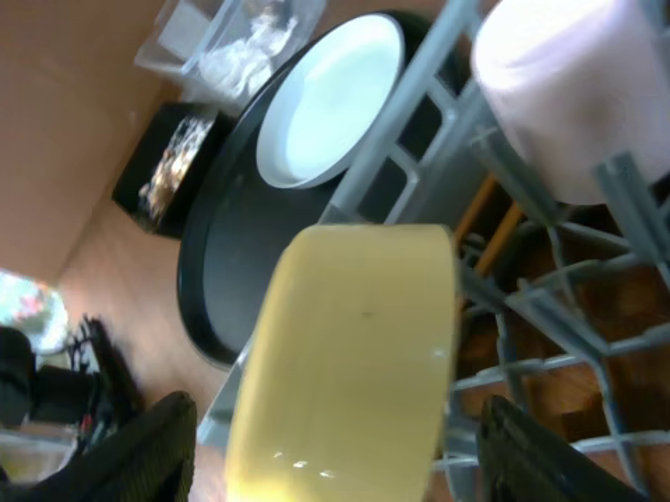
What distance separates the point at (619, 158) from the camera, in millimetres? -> 152 mm.
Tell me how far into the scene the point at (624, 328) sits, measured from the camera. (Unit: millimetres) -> 201 mm.
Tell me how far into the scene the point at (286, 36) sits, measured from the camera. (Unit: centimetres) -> 56.2 cm.
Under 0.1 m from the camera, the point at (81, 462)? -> Yes.
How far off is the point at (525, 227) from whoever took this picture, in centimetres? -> 24.3 cm.
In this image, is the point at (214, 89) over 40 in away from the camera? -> No.
